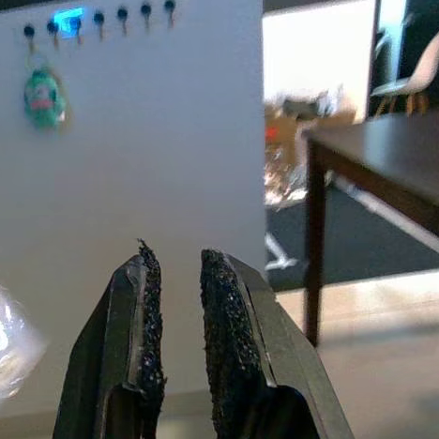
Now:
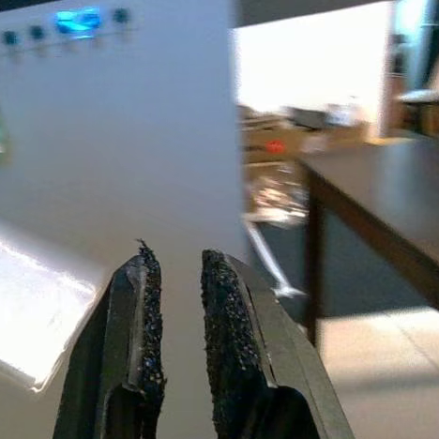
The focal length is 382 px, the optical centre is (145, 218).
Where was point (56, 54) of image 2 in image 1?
[115, 37]
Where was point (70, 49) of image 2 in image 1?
[127, 33]
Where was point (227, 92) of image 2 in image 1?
[257, 73]
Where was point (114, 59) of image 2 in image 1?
[164, 43]
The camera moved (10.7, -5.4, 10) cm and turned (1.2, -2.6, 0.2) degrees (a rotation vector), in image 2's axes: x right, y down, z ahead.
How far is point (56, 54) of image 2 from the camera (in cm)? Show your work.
Same point in image 1: (115, 37)
Lens distortion: small
Without the rotation = (115, 37) rotated by (-1.2, 2.6, -0.2) degrees = (132, 47)
Shift in x = 132 − 56 = 76 px
Pixels from centre = 132 − 145 = -13 px
Depth = (focal length × move right − pixels from centre × move ahead) / shift = (382 × 10.7 − (-13) × 10) / 76 = (4087.4 − (-130)) / 76 = 4217.4 / 76 = 55.5 cm
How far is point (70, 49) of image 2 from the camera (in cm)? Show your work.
Same point in image 1: (127, 33)
Lens distortion: small
Without the rotation = (127, 33) rotated by (-1.2, 2.6, -0.2) degrees = (144, 43)
Shift in x = 144 − 70 = 74 px
Pixels from centre = 144 − 145 = -1 px
Depth = (focal length × move right − pixels from centre × move ahead) / shift = (382 × 10.7 − (-1) × 10) / 74 = (4087.4 − (-10)) / 74 = 4097.4 / 74 = 55.4 cm
